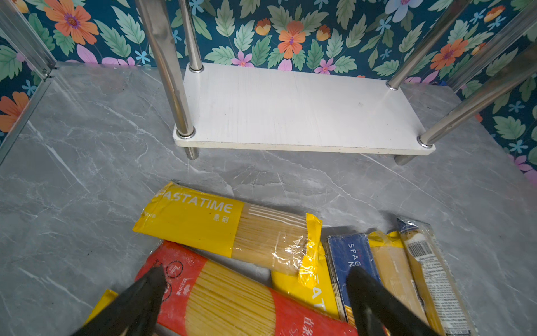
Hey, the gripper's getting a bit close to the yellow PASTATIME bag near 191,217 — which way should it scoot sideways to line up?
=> Left
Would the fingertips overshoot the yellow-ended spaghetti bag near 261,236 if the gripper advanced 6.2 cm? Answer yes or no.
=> No
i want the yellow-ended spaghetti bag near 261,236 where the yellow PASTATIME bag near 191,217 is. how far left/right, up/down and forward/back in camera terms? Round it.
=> 10 cm to the left, 2 cm up, 1 cm forward
